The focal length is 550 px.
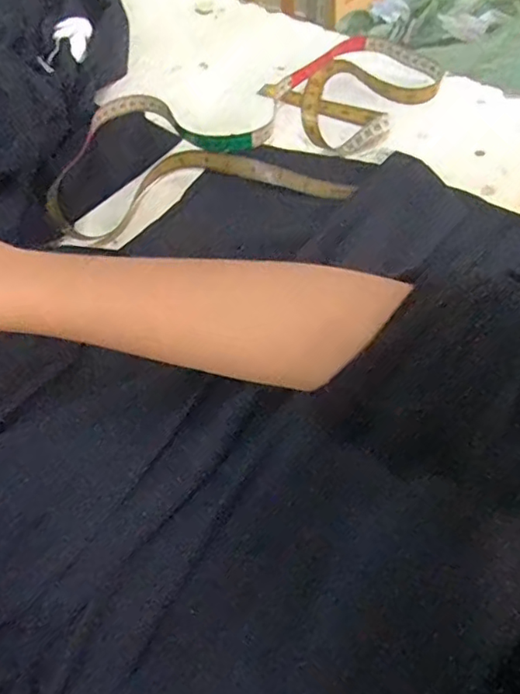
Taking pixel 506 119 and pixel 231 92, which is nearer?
pixel 506 119

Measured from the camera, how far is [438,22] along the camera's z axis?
70.5cm

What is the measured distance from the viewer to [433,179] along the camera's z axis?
1.570 feet

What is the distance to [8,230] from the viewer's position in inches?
17.35

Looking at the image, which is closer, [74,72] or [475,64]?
[74,72]

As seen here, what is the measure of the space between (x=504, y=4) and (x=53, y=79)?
51.7 cm

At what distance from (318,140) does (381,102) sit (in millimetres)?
98

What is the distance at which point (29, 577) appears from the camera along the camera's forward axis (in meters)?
0.328

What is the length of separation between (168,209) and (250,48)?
26.1cm

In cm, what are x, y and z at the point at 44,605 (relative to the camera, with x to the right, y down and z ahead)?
(-12.7, 15.2, 32.4)

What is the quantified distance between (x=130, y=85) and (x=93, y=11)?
0.395 feet

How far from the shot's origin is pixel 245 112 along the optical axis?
1.852 feet

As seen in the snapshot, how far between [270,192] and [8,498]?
0.319 meters

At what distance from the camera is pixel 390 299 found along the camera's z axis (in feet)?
0.798

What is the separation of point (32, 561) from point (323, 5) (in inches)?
61.38

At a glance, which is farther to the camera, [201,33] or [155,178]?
[201,33]

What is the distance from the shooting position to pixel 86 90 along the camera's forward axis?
58.6 centimetres

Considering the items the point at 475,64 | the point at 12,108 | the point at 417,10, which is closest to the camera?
the point at 12,108

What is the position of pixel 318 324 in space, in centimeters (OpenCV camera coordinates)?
(2.7, -1.0, 25.1)

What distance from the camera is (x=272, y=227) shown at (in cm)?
48.0

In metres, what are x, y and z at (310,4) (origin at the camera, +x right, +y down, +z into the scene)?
(0.140, -0.955, 1.534)

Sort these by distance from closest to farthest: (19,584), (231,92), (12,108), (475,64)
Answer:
(19,584) → (12,108) → (231,92) → (475,64)

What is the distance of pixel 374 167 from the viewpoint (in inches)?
19.73
